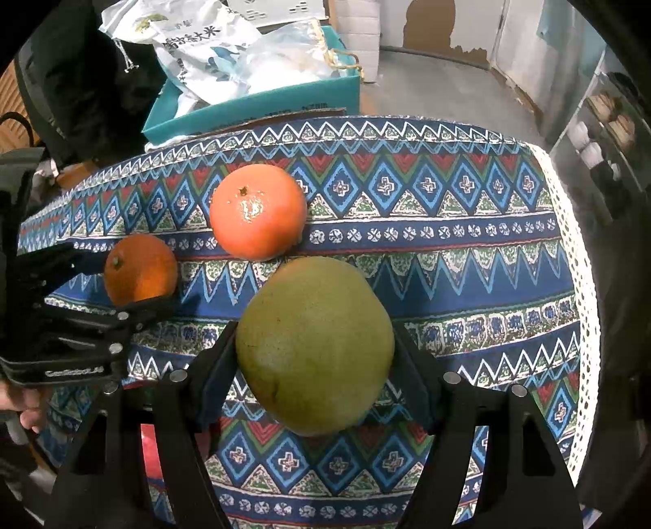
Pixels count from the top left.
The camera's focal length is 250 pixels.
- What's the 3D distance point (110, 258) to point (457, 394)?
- roughly 22.2 centimetres
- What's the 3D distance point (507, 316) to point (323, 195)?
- roughly 17.3 centimetres
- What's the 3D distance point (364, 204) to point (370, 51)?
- roughly 90.3 centimetres
